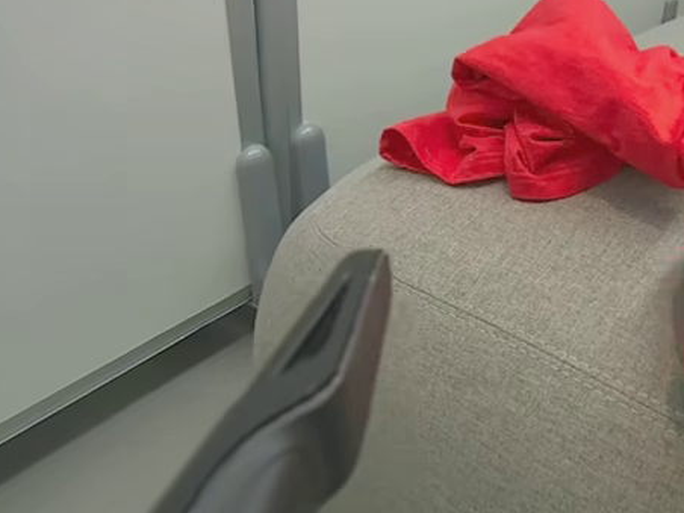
Of the seat located at 528,442 and the spot at 218,338, is the latter farther from the camera? Answer yes or no.
yes
Find which of the spot at 99,115 and the spot at 483,23 lies farther from the camera.
spot at 483,23
What distance separates the spot at 229,247 from the camera? Give it in inches. Roughly is fine. Digits only.
31
Please report the distance between the lens and the spot at 65,382. Give it in inches. Roughly is fine. Digits only.
28
